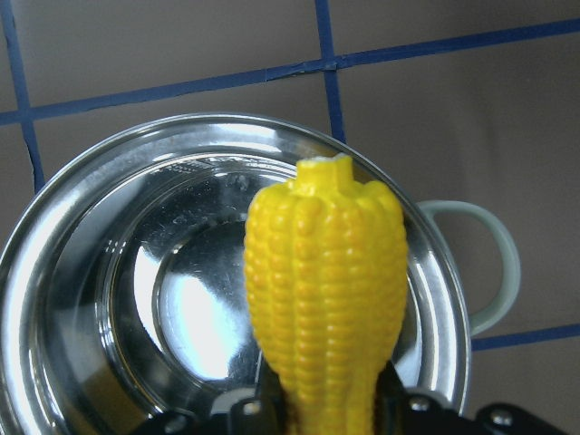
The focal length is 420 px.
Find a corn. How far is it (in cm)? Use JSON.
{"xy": [324, 254], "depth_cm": 11.2}
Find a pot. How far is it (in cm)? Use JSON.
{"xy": [125, 326], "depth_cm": 28.8}
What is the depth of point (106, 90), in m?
0.333
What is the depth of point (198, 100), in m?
0.332
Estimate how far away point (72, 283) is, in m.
0.244
